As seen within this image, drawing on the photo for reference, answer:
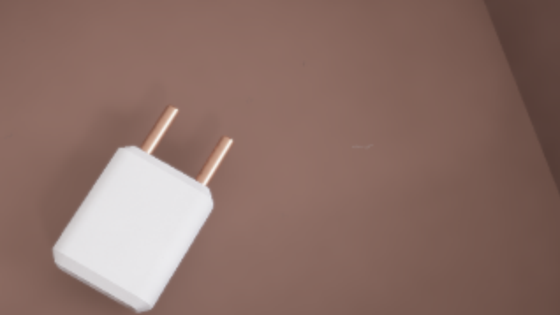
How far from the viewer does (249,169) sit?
268 mm

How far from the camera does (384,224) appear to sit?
26.6 centimetres

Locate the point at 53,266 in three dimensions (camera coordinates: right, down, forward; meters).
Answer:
(-0.066, 0.032, 0.252)

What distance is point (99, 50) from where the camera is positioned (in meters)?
0.28

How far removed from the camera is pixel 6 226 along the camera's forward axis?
0.26 metres

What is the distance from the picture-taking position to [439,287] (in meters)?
0.26

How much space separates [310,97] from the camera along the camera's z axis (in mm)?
277

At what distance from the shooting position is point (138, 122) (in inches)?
10.59

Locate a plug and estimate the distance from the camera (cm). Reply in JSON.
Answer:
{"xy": [138, 220], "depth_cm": 24.3}

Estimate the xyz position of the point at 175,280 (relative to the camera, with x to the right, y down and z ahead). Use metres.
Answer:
(-0.031, 0.036, 0.255)

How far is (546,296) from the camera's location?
0.867 feet

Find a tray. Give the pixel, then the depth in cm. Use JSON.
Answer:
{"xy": [60, 44], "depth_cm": 27.5}
